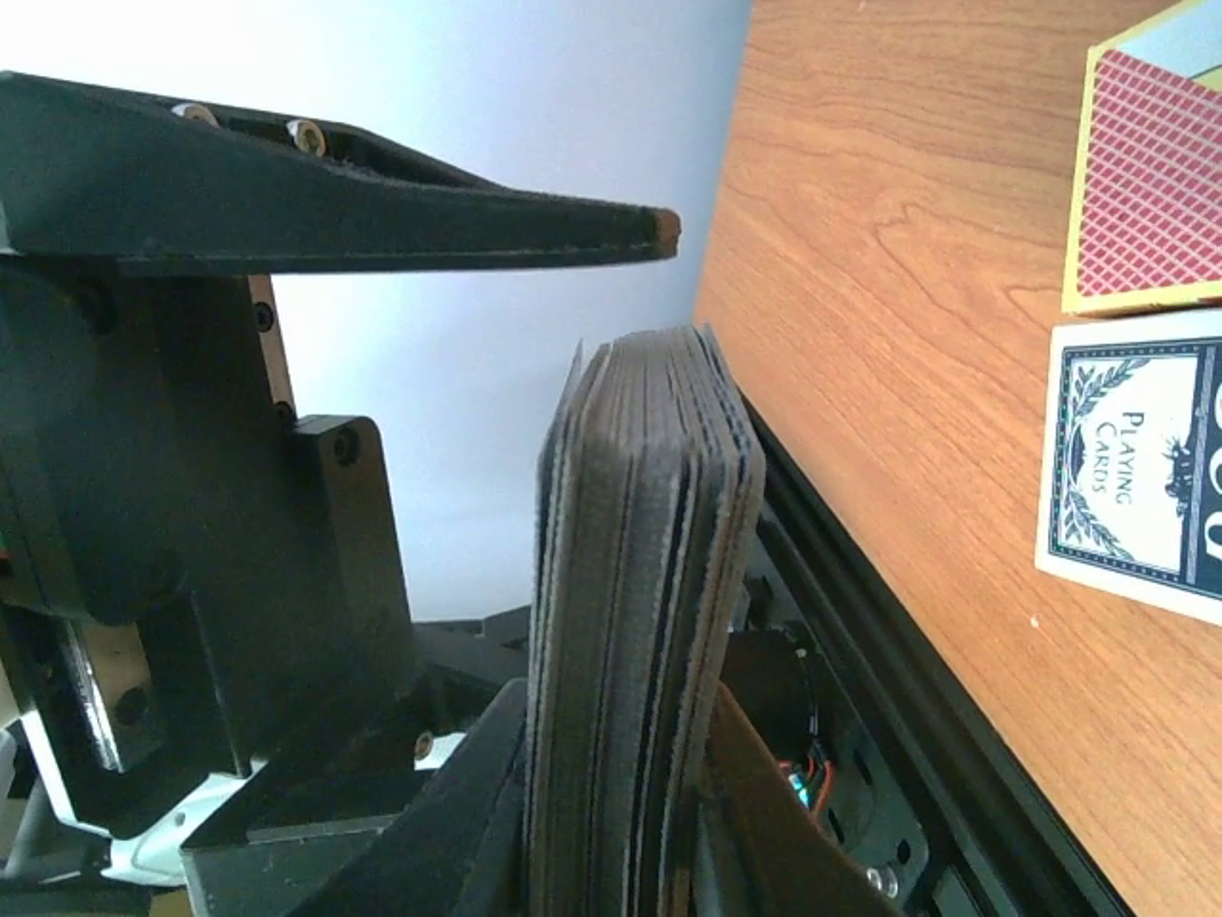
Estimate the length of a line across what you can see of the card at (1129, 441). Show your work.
Actual span: about 6.3 cm
Endpoints: (1129, 319), (1129, 597)
Span in pixels = 597 - 319 = 278 px
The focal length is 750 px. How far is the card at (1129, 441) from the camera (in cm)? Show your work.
Depth = focal length * actual span / span in pixels = 750 * 6.3 / 278 = 17.0 cm
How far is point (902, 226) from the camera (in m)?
0.287
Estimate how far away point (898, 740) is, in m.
0.292
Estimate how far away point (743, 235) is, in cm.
44.0
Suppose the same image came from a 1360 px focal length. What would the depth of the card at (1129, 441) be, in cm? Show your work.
Depth = focal length * actual span / span in pixels = 1360 * 6.3 / 278 = 30.8 cm
